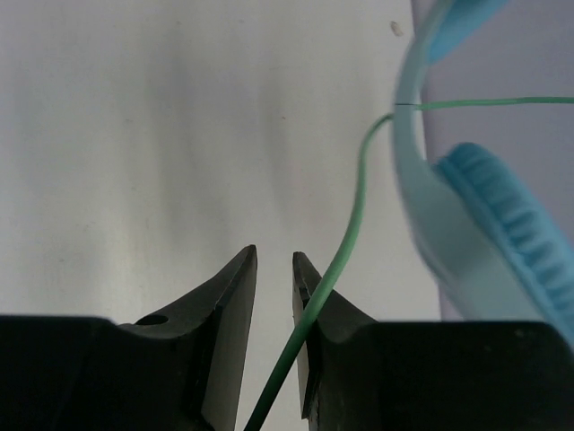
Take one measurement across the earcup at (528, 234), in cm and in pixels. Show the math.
Physical size ~ 2.3 cm
Endpoints: (502, 254), (550, 219)
Apparent size = sqrt((550 - 502)**2 + (254 - 219)**2) = 59 px
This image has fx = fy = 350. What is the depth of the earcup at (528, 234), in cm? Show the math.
Distance = focal length * physical size / apparent size = 350 * 2.3 / 59 = 13.6 cm
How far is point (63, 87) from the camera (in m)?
0.31
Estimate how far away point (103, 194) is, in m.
0.33
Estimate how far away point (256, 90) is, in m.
0.43
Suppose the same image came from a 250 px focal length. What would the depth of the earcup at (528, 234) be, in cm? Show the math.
Distance = focal length * physical size / apparent size = 250 * 2.3 / 59 = 9.7 cm
